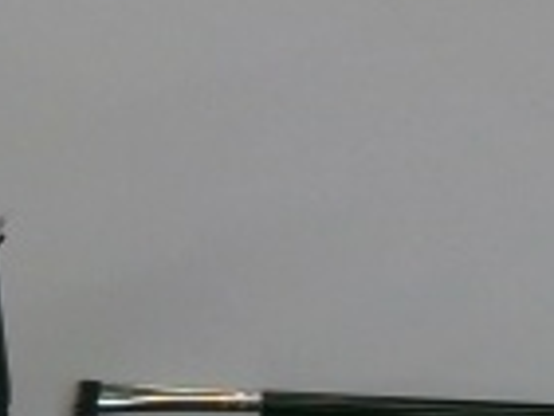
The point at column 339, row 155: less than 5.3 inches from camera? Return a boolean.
false
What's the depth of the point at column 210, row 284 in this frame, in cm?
24.5 centimetres
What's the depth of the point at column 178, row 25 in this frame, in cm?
33.5 centimetres
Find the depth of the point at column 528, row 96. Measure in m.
0.318 metres
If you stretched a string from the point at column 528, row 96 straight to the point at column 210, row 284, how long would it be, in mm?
150 millimetres
